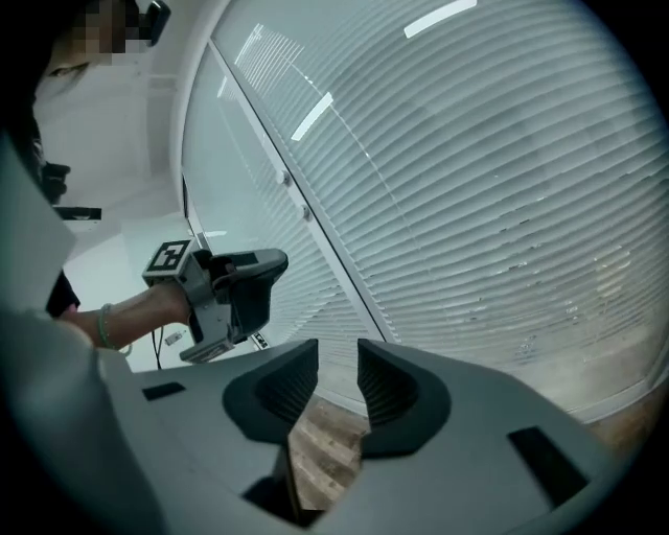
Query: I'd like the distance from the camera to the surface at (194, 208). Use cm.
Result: It's roughly 106.2 cm from the lens.
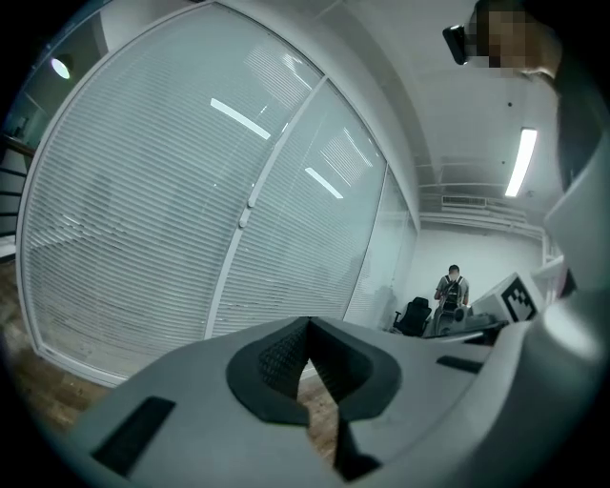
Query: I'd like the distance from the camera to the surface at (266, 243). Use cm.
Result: It's roughly 73.5 cm from the lens.
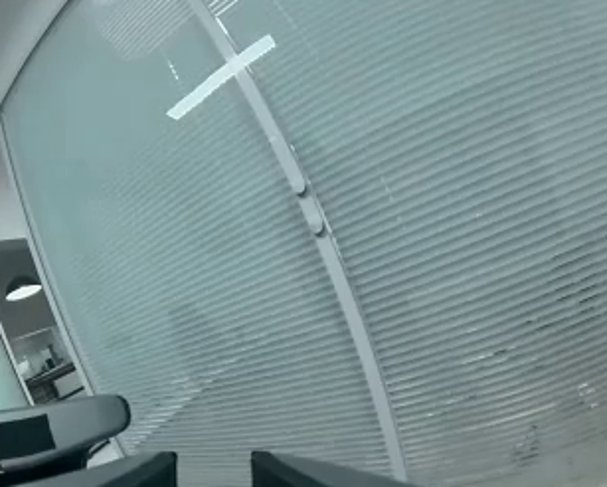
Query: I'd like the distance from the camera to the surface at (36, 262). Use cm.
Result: It's roughly 101.3 cm from the lens.
